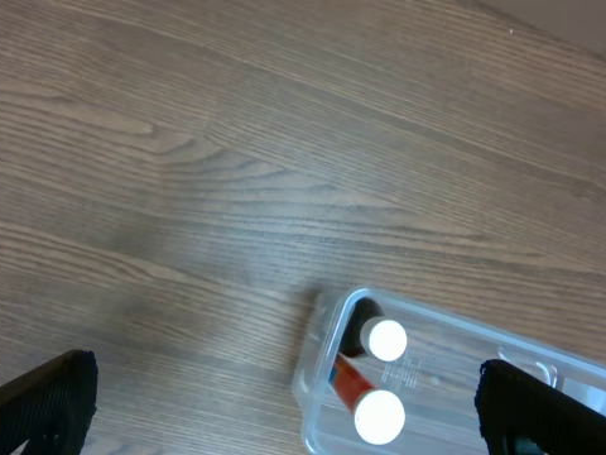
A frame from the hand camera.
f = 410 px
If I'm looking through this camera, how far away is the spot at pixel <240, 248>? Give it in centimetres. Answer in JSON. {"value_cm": 39.2}
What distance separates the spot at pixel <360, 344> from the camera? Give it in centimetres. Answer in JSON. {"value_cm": 31.6}
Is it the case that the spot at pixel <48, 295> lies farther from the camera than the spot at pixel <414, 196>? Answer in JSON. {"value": false}
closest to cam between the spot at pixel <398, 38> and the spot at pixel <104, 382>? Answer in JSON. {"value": "spot at pixel <104, 382>"}
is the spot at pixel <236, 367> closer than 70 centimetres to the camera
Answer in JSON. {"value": true}
